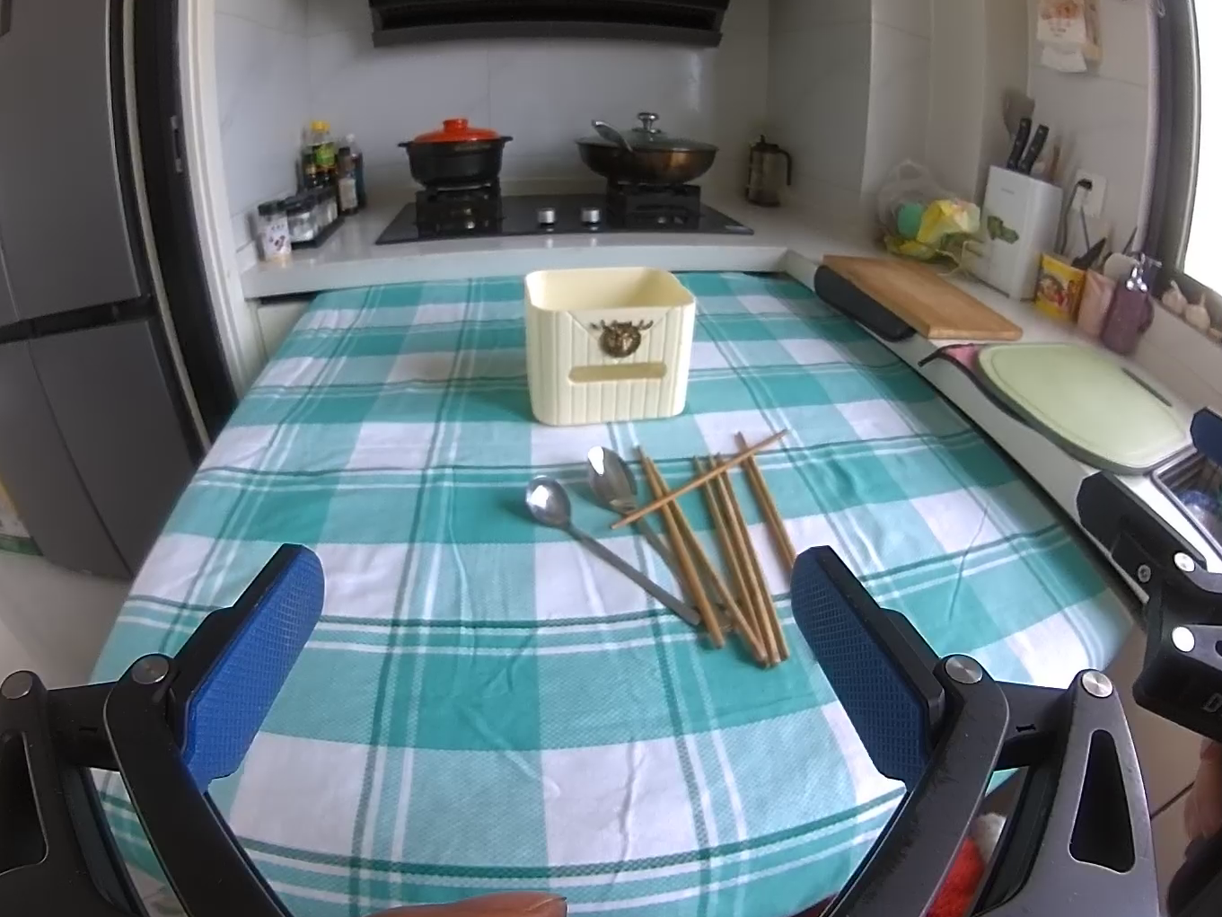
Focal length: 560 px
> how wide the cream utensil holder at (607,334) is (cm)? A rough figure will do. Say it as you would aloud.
sixteen centimetres
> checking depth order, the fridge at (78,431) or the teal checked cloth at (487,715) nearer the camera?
the teal checked cloth
